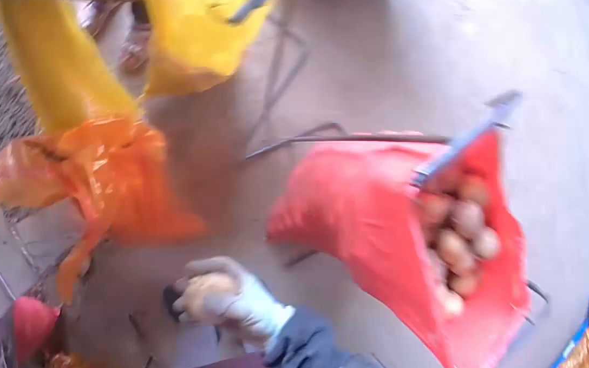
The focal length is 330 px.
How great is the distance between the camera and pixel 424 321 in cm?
37.5

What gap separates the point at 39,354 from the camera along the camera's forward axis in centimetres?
82.2

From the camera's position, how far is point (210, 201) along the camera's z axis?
0.948 m

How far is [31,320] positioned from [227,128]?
2.761ft

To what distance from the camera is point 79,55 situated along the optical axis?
1.646 ft

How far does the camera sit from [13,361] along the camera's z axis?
150 millimetres

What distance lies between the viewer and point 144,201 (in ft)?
1.965

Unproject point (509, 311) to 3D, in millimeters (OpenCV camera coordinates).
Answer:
(359, 191, 427)

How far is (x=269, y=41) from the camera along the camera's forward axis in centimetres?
90.1

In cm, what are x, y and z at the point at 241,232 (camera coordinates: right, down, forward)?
(-15.8, 14.5, 98.3)

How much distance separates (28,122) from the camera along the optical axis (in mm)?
760

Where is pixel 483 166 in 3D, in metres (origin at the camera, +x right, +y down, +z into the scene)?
(0.318, -0.034, 0.488)

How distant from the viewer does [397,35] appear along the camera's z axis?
3.644 feet

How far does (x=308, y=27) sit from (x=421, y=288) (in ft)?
2.807

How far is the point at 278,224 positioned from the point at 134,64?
24.82 inches
